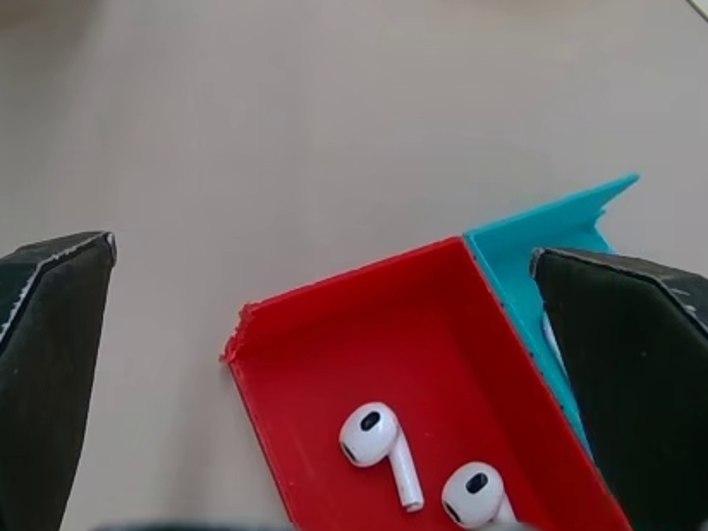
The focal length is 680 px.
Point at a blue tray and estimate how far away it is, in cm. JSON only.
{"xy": [566, 224], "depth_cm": 22.8}
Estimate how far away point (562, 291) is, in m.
0.096
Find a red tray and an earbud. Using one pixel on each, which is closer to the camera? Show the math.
Red tray: pixel (409, 332), depth ≈ 21.0 cm
Earbud: pixel (473, 495), depth ≈ 18.5 cm
Comparison: 18.5 < 21.0
Answer: earbud
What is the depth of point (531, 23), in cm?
29.1
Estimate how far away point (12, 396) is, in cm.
6.3
